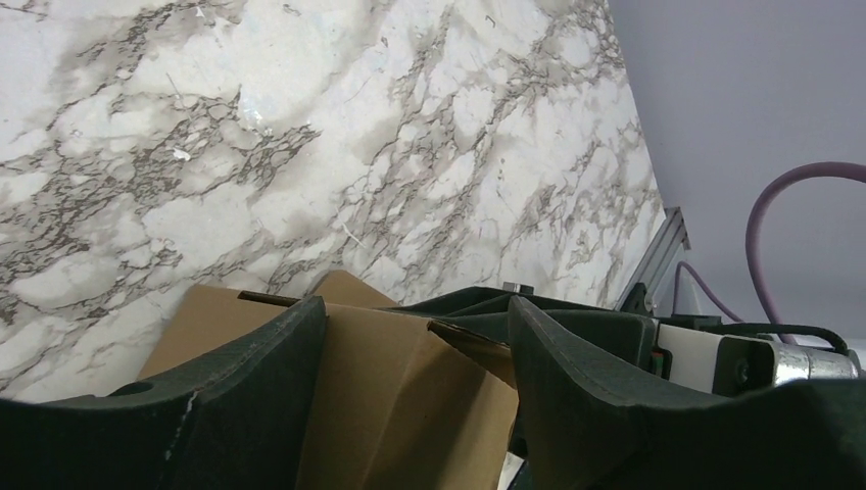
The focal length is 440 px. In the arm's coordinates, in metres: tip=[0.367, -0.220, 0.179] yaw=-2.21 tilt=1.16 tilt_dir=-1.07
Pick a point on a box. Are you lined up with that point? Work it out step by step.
Box: pixel (413, 410)
Where the gripper would land if lowered vertically: (237, 304)
Offset right in the picture ≈ -0.016 m, after correcting for the viewing angle (in raw pixels, the point is right of the landing spot)
Offset up in the picture ≈ -0.029 m
Picture right, in the arm's axes = (cos(yaw), sin(yaw)) = (cos(-2.21), sin(-2.21)) = (-0.597, -0.803)
Picture up, in the arm's axes = (-sin(yaw), cos(yaw)) = (0.803, -0.597)
Move = offset right · picture right + offset up · picture up = -0.016 · (-0.597, -0.803) + (-0.029) · (0.803, -0.597) = (-0.014, 0.030) m
Goal = tip + move = (0.367, -0.220) + (-0.014, 0.030) = (0.353, -0.190) m
Length of the move = √((-0.014)² + 0.030²) = 0.033 m
Lined up (within 0.02 m)? 0.033 ≥ 0.02, so no
